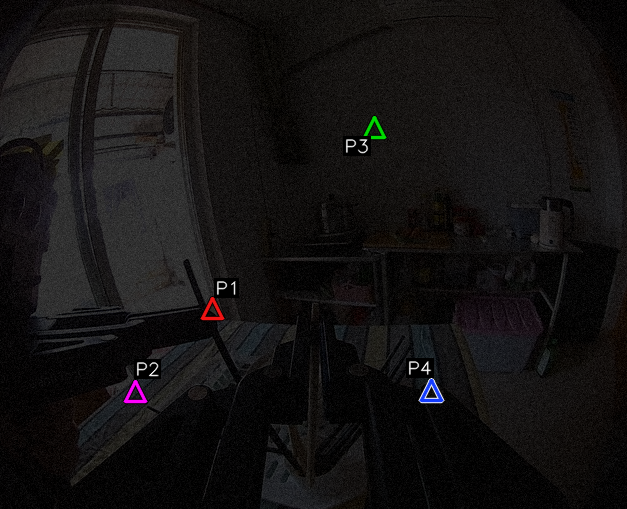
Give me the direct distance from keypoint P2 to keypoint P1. 102.7 centimetres.
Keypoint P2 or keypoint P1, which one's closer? Keypoint P2.
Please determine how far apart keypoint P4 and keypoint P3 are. 163.5 centimetres.
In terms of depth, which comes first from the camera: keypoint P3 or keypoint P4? Keypoint P4.
